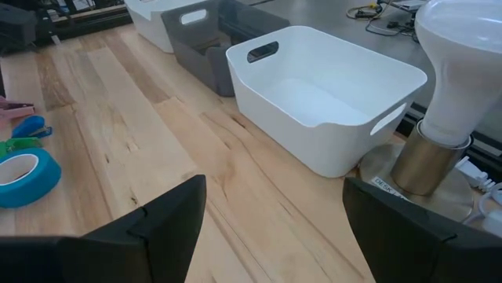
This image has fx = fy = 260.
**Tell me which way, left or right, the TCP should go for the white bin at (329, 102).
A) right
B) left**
A

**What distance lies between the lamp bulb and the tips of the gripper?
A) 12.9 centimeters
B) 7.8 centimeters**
A

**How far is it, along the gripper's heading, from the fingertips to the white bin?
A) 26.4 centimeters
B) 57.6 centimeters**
A

